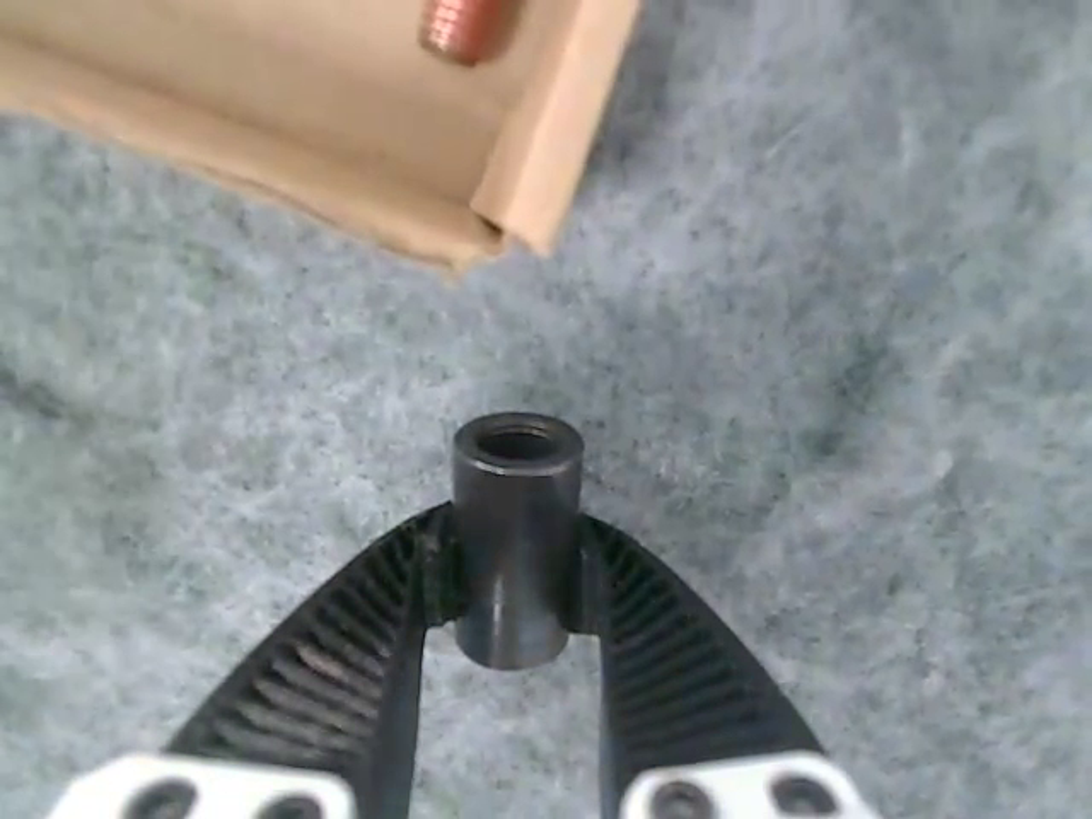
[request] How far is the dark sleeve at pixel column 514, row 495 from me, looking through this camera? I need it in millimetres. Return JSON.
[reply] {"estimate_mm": 104}
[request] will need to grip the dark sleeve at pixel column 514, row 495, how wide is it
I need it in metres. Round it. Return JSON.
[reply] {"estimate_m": 0.02}
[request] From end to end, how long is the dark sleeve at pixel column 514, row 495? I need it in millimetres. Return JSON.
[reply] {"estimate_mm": 38}
